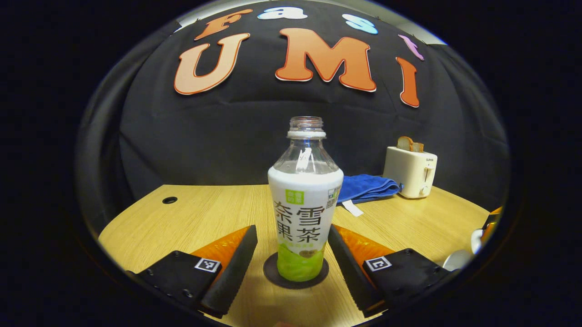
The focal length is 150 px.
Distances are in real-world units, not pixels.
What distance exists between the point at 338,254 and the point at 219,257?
0.10 metres

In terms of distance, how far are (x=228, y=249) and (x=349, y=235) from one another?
0.10 m

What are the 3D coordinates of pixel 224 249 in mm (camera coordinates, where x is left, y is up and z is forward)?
(51, -74, 87)

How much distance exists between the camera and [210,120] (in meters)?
0.39

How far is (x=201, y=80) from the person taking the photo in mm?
325

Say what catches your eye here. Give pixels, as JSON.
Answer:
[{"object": "teacup", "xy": [457, 260]}, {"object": "dark round coaster", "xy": [272, 278]}, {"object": "uncapped water bottle", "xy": [303, 213]}]

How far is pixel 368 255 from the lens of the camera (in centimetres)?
7.4

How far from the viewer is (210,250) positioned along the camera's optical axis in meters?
0.08

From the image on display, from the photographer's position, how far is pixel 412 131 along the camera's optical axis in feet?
1.77

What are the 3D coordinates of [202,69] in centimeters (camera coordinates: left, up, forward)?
(28.8, 35.8, 30.6)

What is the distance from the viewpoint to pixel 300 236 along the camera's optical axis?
10.3 cm

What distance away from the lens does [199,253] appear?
0.07 m

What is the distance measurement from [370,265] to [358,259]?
0.053 ft

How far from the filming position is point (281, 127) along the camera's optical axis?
446 millimetres
